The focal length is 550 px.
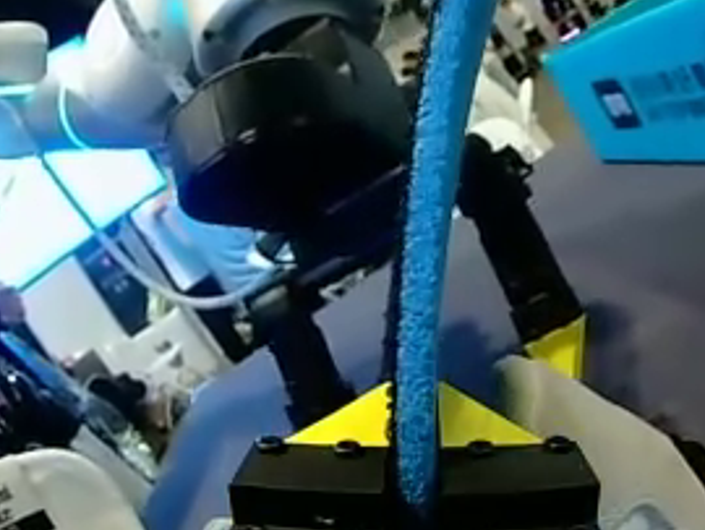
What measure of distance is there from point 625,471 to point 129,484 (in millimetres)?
1536

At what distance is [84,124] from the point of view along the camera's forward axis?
1.470 feet

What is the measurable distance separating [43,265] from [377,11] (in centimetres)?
175.5

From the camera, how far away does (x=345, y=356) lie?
23.49 inches

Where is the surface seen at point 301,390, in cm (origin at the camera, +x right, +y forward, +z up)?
(-2.3, 24.0, -5.6)

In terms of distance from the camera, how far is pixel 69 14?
5.682m

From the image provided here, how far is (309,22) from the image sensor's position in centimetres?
22.0

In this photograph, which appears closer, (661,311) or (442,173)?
(442,173)

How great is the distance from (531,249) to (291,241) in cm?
9.8

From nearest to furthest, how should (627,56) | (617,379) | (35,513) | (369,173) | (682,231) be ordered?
(35,513) < (369,173) < (617,379) < (682,231) < (627,56)

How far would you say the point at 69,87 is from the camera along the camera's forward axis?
44.5 cm

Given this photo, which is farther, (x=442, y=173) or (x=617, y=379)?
(x=617, y=379)

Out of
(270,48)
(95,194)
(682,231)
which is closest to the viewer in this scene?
(270,48)

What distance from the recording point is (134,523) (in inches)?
5.80

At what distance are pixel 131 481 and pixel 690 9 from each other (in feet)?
5.178

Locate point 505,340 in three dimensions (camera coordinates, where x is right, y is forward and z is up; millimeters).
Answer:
(112, 397, -58)

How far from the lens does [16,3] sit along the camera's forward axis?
4.916 metres

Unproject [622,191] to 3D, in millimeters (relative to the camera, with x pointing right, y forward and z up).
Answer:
(256, 475, 65)

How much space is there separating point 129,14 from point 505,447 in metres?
0.285

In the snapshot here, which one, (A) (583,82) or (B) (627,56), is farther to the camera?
(A) (583,82)

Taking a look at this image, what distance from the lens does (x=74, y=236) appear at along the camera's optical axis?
66.18 inches

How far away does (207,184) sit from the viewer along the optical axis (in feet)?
0.547

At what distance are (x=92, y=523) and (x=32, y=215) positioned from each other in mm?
1808
